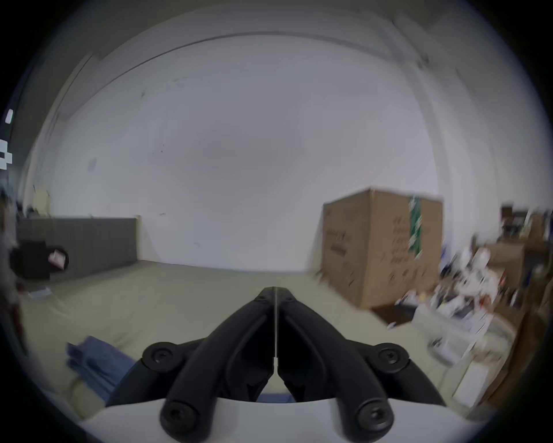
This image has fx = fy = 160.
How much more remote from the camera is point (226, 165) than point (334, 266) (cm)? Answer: approximately 23.4 centimeters
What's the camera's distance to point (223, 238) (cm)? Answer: approximately 113.4 centimeters
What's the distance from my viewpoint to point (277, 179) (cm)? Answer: approximately 115.7 centimeters
